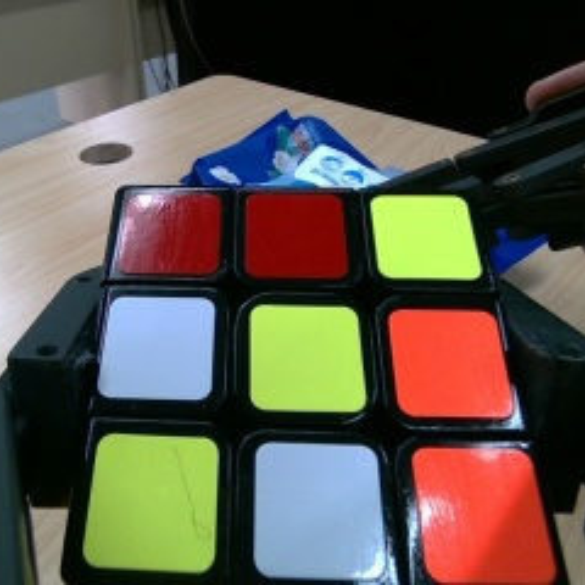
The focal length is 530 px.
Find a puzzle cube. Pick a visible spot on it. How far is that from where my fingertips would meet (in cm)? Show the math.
Where the fingertips would meet: pixel (273, 301), depth ≈ 11.2 cm
Puzzle cube: pixel (303, 391), depth ≈ 8.0 cm
Ahead = object depth - fingertip depth = 8.0 - 11.2 = -3.2 cm
Right of the fingertips ≈ 0.2 cm
Down from the fingertips ≈ 1.3 cm
Distance = √(ahead² + right² + down²) = √((-3.2)² + 0.2² + 1.3²) = 3.5 cm
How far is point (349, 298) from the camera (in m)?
0.086
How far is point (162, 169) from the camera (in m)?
0.462
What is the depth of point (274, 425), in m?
0.079
